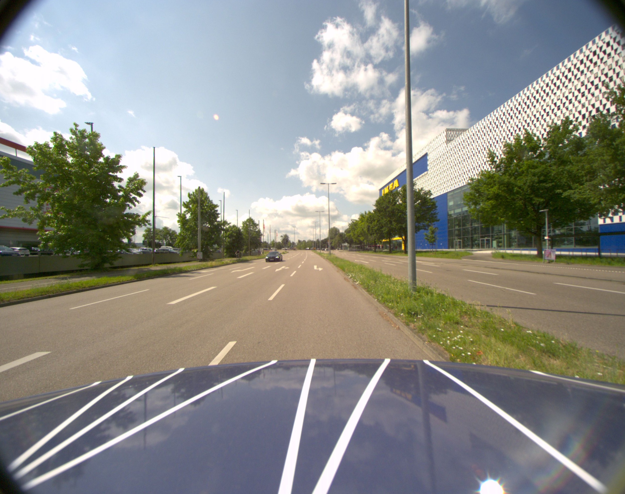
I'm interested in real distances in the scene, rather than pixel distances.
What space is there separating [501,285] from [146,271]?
895 inches

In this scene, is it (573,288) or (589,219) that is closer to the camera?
(573,288)

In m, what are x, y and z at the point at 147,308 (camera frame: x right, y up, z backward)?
(-5.02, -1.79, -6.65)

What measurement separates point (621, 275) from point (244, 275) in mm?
21231

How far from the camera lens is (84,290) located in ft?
31.2

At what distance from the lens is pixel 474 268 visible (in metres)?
17.4

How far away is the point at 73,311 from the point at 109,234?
12.3 metres

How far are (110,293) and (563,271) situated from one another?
82.6 feet

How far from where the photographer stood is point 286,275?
46.1ft

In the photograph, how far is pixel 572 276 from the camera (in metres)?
12.3

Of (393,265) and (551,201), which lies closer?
(393,265)

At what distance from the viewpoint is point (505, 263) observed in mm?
20952

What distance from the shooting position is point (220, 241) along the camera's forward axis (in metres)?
30.7

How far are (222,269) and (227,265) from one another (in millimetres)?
5361

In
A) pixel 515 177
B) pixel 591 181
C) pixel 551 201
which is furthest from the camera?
pixel 515 177

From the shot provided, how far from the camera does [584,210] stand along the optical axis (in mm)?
20079

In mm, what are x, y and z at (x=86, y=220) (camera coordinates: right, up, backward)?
(-14965, 1910, -14485)

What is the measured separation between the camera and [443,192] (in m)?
59.6

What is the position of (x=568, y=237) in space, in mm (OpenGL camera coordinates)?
(30015, 1452, -25872)

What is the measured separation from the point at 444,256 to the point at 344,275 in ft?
87.6

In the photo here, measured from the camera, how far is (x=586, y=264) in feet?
54.4

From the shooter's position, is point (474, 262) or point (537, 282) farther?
point (474, 262)

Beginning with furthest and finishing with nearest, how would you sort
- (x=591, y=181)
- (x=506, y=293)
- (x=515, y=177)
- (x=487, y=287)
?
(x=515, y=177), (x=591, y=181), (x=487, y=287), (x=506, y=293)
